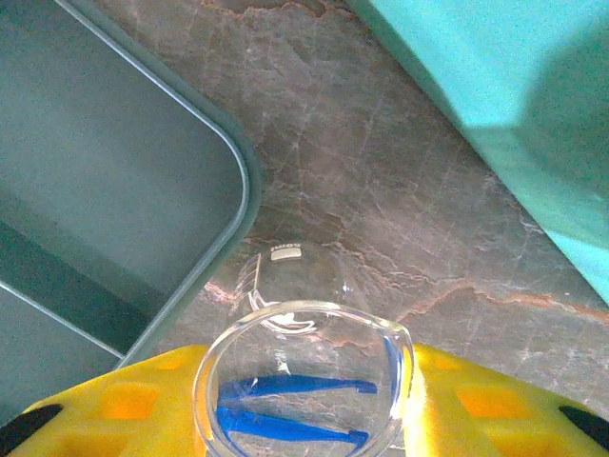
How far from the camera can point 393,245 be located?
0.463 feet

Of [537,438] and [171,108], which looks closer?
[537,438]

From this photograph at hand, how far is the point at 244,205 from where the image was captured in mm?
103

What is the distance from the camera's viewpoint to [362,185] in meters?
0.134

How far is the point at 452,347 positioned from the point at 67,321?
14.1 cm

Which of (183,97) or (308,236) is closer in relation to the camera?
(183,97)

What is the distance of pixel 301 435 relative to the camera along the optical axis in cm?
15.4

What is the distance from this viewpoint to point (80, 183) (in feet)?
0.409

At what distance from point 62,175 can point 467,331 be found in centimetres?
16.3

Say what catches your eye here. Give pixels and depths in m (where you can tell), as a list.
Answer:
- flat teal divided tray (105, 181): 0.125 m
- small clear glass beaker (301, 333)

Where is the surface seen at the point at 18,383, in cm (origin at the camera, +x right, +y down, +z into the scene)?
(-11.0, 6.0, 14.0)

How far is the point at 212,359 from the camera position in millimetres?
85

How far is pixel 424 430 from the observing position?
7.4cm

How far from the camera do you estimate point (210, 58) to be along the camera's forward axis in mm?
120

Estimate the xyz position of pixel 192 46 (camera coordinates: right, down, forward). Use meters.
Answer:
(-0.037, -0.058, 0.119)

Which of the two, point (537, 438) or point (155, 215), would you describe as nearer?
point (537, 438)

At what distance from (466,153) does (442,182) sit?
13 millimetres

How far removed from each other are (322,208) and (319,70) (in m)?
0.047
